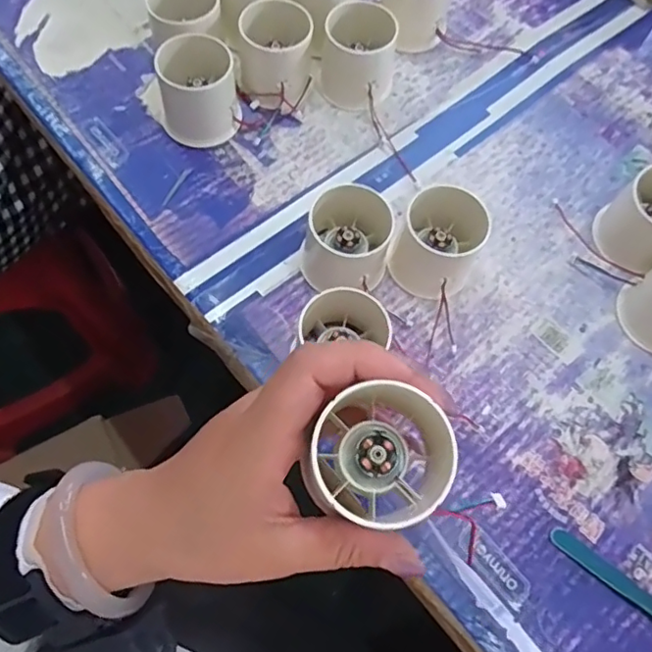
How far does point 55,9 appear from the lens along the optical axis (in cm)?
45.4

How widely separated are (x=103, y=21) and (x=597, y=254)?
41.3 cm

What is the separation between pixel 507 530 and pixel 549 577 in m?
0.032

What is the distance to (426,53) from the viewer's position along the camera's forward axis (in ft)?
1.504

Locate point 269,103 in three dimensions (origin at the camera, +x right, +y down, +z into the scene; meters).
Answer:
(-0.042, -0.164, 0.423)

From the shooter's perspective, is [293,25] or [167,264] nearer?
[167,264]

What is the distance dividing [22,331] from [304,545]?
0.972m

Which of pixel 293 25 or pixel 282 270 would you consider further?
pixel 293 25

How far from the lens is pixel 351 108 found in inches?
17.16

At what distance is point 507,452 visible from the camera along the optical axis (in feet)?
1.110

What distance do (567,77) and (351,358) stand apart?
1.193 ft

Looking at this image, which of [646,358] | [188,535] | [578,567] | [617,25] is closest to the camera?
[188,535]

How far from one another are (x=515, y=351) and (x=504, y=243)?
3.12 inches

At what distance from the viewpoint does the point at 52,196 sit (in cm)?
60.9

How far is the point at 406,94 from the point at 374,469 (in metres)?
0.329

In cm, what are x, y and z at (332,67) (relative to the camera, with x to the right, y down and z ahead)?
(0.5, -19.3, 43.2)

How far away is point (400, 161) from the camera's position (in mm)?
418

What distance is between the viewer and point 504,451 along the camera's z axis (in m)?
0.339

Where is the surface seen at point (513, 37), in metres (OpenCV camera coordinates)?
(0.150, -0.231, 0.468)

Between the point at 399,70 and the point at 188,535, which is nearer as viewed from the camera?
the point at 188,535

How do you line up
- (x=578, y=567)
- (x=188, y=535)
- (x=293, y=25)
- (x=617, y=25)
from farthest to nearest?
(x=617, y=25) > (x=293, y=25) > (x=578, y=567) > (x=188, y=535)

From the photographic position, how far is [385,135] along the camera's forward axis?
425 mm

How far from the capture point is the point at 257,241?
38.5 centimetres
